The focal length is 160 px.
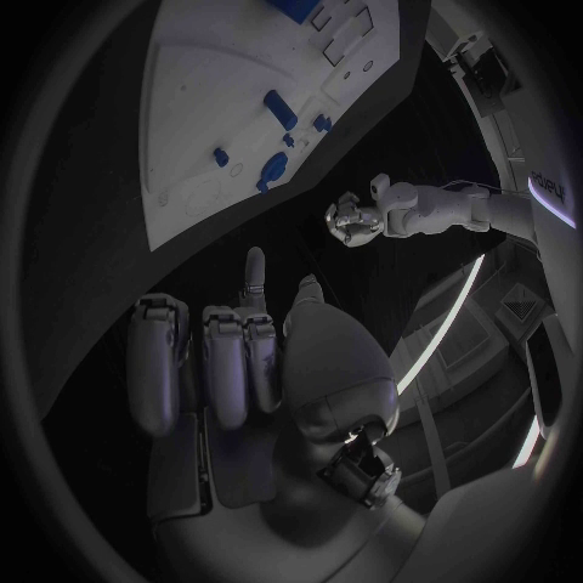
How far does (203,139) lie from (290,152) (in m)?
0.226

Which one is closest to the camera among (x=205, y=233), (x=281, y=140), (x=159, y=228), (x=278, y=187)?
(x=159, y=228)

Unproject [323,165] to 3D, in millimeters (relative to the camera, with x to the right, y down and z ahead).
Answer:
(137, -384, 548)

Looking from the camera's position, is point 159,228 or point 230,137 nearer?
point 230,137

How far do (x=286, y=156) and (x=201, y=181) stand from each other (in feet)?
0.573

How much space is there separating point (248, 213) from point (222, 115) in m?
0.310

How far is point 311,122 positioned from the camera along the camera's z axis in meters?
0.224

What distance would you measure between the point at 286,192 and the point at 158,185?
453 millimetres

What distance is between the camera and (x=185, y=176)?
129 millimetres

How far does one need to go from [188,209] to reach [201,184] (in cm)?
3.7

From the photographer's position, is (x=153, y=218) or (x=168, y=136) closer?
(x=168, y=136)

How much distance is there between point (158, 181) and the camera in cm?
10.4

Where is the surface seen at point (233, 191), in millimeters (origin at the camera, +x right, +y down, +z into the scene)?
(-94, -139, 255)

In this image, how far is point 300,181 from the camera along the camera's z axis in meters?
0.513

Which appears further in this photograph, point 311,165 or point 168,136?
point 311,165

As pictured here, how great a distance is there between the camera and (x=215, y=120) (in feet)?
0.341

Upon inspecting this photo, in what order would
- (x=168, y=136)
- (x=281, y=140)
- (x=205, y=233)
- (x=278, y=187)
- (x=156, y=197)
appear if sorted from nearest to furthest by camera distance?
(x=168, y=136), (x=156, y=197), (x=281, y=140), (x=205, y=233), (x=278, y=187)

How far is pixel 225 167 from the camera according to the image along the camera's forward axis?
0.186 m

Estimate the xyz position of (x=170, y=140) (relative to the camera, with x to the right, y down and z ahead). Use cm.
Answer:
(-9.0, -9.3, 8.5)

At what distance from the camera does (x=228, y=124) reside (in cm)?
11.8

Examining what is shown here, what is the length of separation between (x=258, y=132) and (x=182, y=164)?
97mm

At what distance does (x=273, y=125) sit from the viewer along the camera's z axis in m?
0.169

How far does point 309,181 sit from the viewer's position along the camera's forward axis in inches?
23.43
